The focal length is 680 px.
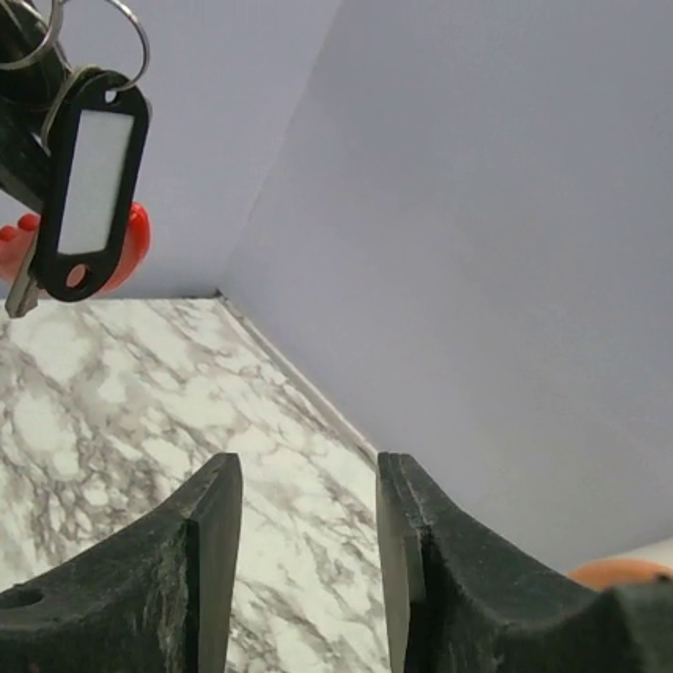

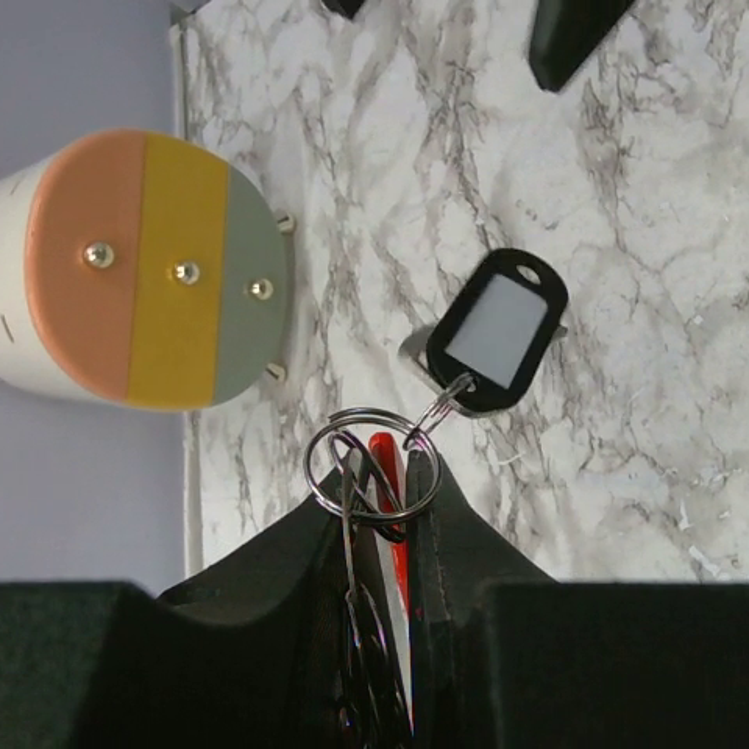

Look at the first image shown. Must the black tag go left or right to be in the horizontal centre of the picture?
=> Right.
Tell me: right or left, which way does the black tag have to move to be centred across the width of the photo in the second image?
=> Left.
